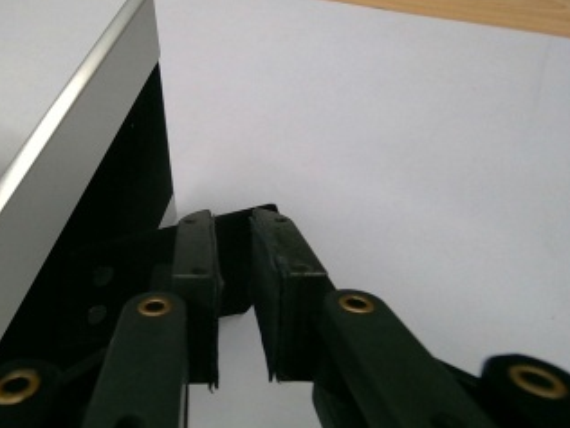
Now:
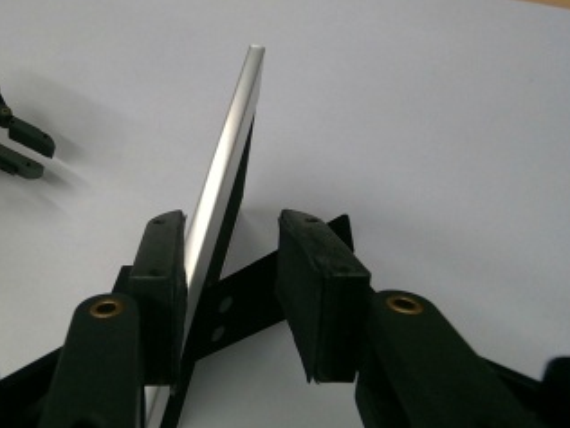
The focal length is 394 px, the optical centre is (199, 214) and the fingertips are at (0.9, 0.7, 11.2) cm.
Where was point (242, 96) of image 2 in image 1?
[110, 39]
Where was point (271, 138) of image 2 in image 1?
[215, 142]
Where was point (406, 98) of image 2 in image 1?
[351, 105]
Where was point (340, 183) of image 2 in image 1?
[280, 184]
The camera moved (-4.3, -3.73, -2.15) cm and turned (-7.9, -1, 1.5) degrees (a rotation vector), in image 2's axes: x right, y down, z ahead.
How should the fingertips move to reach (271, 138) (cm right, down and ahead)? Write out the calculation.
Match in image 1: (215, 142)
Lens distortion: small
Corrected for the turn = (215, 142) rotated by (7.9, 1, -1.5) degrees = (220, 83)
Disparity in y = 83 - 138 = -55 px
Pixels from centre = 83 - 214 = -131 px
Depth = (focal length * move down - pixels from centre * move ahead) / disparity = (394 * (-3.73) - (-131) * (-2.15)) / (-55) = (-1469.62 - 281.65) / (-55) = -1751.27 / (-55) = 31.8 cm
Right of the camera = (x - centre x) * depth / focal length = (271 - 199) * 31.8 / 394 = 5.8 cm
Down from the camera = (y - centre y) * depth / focal length = (138 - 214) * 31.8 / 394 = -6.1 cm
Offset = (right, down, depth) - fingertips = (5.8, -6.1, 31.8) - (0.9, 0.7, 11.2) = (4.9, -6.8, 20.6) cm
Would the fingertips close on that exact spot? no
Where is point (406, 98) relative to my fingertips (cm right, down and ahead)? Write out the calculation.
Match in image 1: (351, 105)
Lens distortion: small
Corrected for the turn = (351, 105) rotated by (7.9, 1, -1.5) degrees = (363, 38)
Disparity in y = 38 - 98 = -60 px
Pixels from centre = 38 - 214 = -176 px
Depth = (focal length * move down - pixels from centre * move ahead) / disparity = (394 * (-3.73) - (-176) * (-2.15)) / (-60) = (-1469.62 - 378.4) / (-60) = -1848.02 / (-60) = 30.8 cm
Right of the camera ~ 16.3 cm
Down from the camera ~ -9.2 cm
Offset = (right, down, depth) - fingertips = (16.3, -9.2, 30.8) - (0.9, 0.7, 11.2) = (15.4, -9.9, 19.6) cm
Would the fingertips close on that exact spot? no
